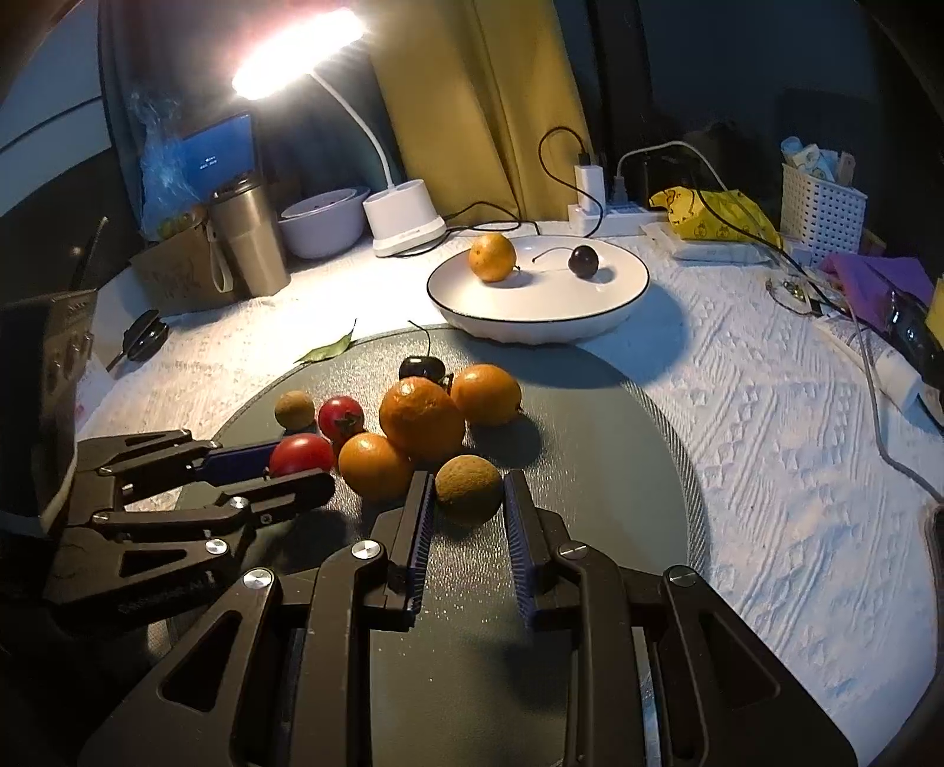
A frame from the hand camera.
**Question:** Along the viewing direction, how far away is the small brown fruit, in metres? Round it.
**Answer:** 0.11 m.

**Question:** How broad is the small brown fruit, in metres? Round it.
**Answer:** 0.02 m.

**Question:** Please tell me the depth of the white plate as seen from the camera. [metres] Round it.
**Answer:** 0.21 m.

